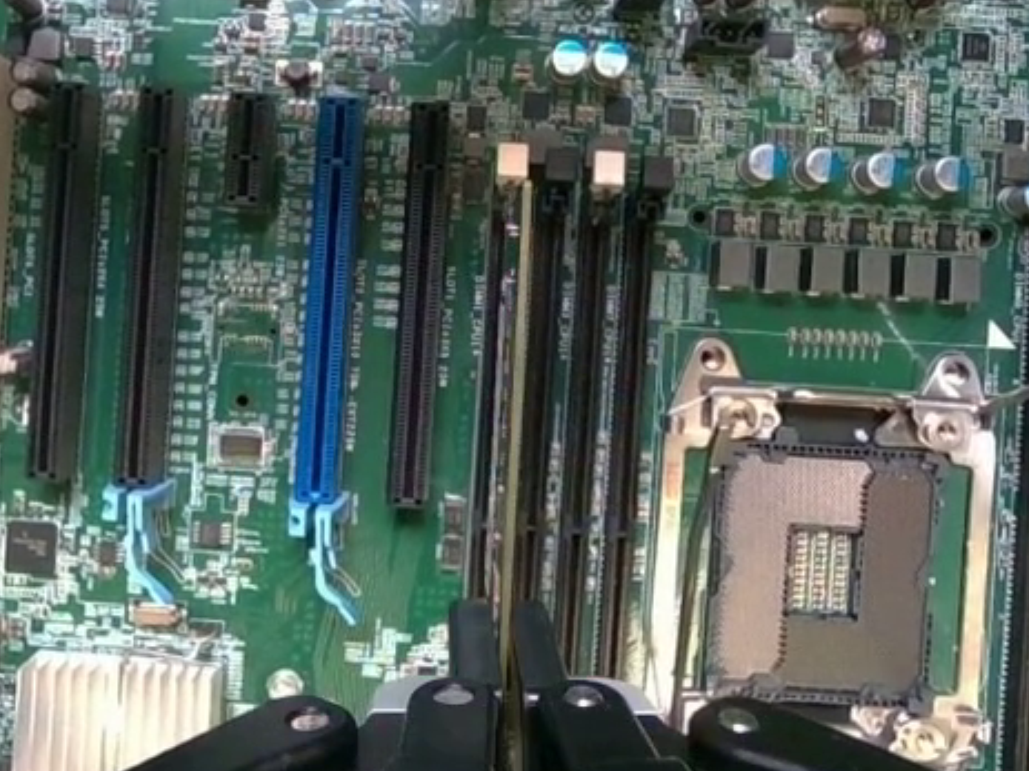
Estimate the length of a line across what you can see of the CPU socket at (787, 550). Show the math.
Actual span: about 7.9 cm
Edge pixels: (651, 542), (991, 563)
Apparent span = sqrt((991 - 651)^2 + (563 - 542)^2) = 341 px
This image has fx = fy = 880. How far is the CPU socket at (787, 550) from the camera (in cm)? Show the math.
Depth = focal length * actual span / apparent span = 880 * 7.9 / 341 = 20.4 cm
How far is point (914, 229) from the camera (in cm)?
20.2
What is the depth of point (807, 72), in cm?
20.3
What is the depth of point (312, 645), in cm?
20.3
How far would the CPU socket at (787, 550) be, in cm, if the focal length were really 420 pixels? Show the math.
Depth = focal length * actual span / apparent span = 420 * 7.9 / 341 = 9.7 cm
